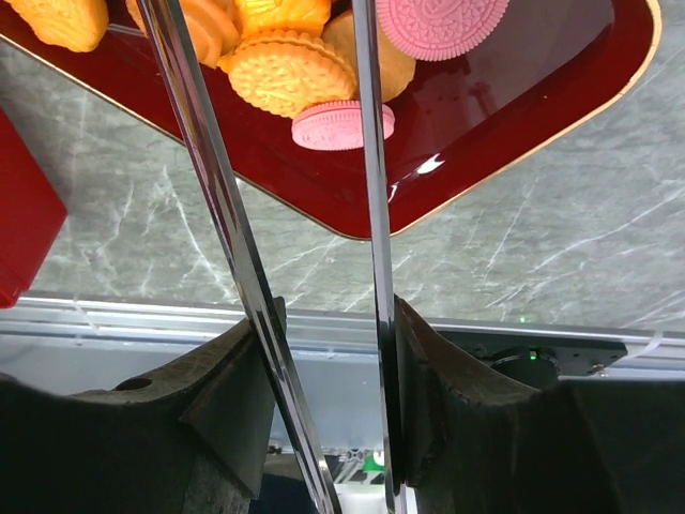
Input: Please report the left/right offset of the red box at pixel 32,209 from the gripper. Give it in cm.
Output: left 16.7
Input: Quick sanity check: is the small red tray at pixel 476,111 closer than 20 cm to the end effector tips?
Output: Yes.
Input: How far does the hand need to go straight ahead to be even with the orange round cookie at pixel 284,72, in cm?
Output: 6.6
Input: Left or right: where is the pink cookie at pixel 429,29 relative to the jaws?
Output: right
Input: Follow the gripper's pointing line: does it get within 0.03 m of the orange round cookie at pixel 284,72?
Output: No.
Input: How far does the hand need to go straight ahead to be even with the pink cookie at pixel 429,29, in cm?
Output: 6.9
